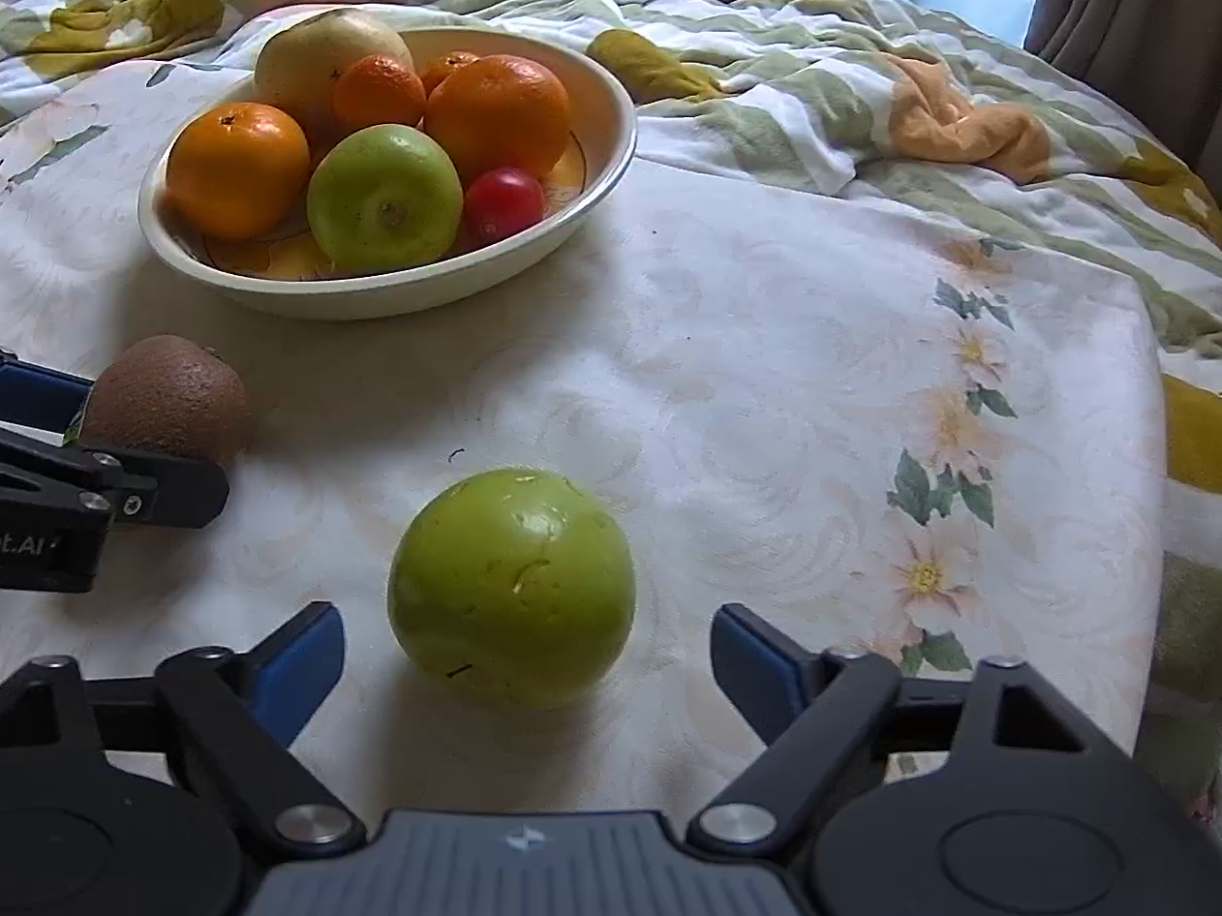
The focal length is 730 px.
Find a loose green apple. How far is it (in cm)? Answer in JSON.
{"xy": [513, 585], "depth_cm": 12.0}
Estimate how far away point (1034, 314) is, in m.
0.231
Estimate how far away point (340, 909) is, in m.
0.046
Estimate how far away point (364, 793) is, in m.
0.153
